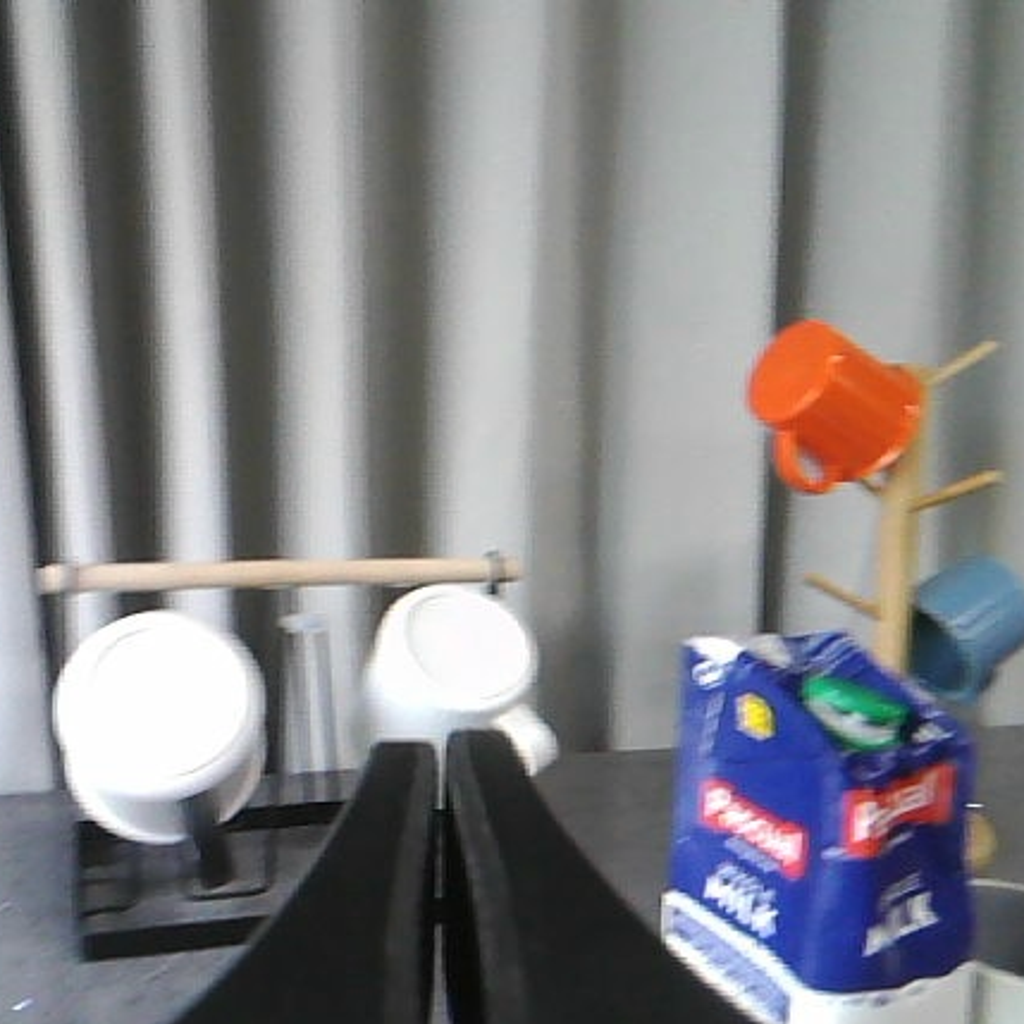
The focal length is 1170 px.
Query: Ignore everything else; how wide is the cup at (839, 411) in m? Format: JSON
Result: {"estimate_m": 0.094}
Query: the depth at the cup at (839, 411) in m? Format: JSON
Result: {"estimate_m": 0.647}
